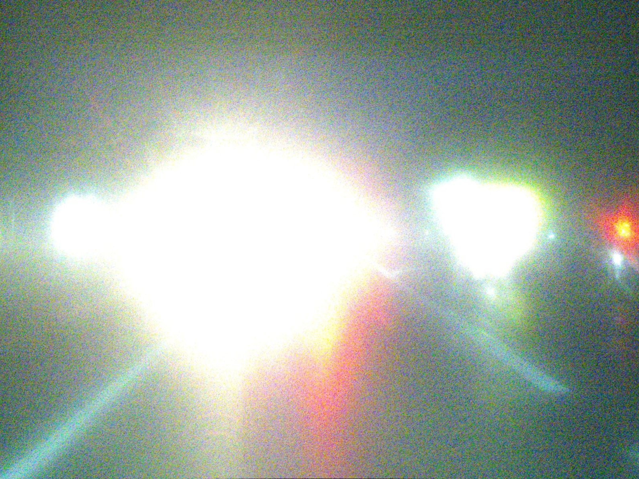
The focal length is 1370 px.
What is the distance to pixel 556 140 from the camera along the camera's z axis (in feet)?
188

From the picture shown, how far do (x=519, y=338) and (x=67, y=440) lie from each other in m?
49.5

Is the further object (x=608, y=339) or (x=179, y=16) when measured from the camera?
(x=608, y=339)

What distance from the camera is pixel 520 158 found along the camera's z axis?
5752 centimetres

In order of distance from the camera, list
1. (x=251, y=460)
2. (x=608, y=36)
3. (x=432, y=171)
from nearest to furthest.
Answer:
(x=251, y=460)
(x=608, y=36)
(x=432, y=171)

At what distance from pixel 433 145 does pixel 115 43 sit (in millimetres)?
37291

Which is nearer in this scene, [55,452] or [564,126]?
[55,452]

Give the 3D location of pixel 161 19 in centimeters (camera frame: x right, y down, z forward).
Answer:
(-317, -439, 2741)

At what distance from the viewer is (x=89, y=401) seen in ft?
33.4

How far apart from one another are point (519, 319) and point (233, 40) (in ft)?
101

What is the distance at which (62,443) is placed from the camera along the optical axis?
9.00m

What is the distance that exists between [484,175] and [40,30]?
32173mm

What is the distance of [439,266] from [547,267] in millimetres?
4139

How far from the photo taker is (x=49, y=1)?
25374 millimetres

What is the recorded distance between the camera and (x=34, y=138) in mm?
51224

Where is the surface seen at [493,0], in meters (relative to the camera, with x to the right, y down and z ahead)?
(2.92, -3.97, 22.94)

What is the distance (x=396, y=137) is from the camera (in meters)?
66.6

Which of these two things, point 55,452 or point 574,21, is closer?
point 55,452

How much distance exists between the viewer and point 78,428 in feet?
31.6

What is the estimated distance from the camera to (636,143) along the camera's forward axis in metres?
56.8

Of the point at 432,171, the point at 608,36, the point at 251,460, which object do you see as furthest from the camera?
the point at 432,171

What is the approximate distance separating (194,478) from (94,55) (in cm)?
2661

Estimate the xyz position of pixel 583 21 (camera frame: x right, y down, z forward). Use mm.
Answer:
(4824, -3955, 24967)
